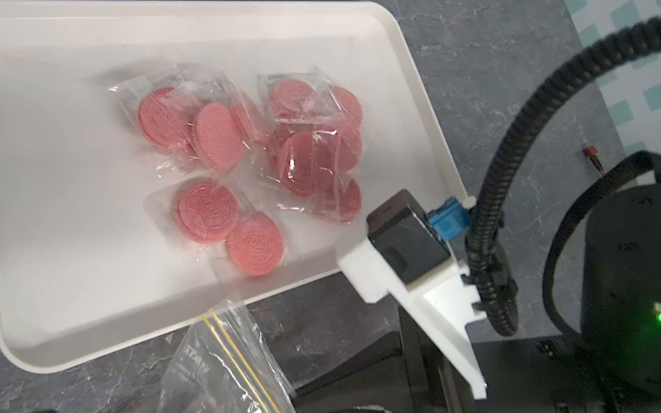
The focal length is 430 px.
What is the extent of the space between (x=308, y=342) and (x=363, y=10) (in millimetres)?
306

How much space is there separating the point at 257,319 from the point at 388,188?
175 mm

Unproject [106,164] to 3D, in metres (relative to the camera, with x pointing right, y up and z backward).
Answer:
(-0.155, 0.027, -0.271)

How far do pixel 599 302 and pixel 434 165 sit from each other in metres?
0.249

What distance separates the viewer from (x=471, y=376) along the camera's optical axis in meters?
0.231

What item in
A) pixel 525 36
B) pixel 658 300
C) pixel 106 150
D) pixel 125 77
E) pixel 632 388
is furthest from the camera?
pixel 525 36

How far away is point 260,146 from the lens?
12.75 inches

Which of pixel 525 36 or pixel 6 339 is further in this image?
pixel 525 36

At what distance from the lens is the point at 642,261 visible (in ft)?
0.646

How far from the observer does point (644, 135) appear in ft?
2.310

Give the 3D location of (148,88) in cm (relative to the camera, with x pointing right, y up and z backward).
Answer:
(-12.6, 7.7, -27.7)

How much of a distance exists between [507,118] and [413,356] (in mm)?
387

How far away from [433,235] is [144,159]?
19.8cm

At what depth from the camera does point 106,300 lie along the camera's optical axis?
0.251m

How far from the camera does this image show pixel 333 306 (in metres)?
0.353

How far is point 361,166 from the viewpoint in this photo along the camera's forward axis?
406mm

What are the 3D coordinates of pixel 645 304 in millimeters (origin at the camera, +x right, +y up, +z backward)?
(115, -34, -195)

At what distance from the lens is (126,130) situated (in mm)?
286

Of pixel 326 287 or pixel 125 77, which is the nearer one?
pixel 125 77

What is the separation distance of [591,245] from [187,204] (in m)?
0.222

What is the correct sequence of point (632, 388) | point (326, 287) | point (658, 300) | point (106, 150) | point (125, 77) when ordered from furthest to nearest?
1. point (326, 287)
2. point (125, 77)
3. point (106, 150)
4. point (632, 388)
5. point (658, 300)

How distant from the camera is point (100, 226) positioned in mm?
259

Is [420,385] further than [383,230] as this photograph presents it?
Yes
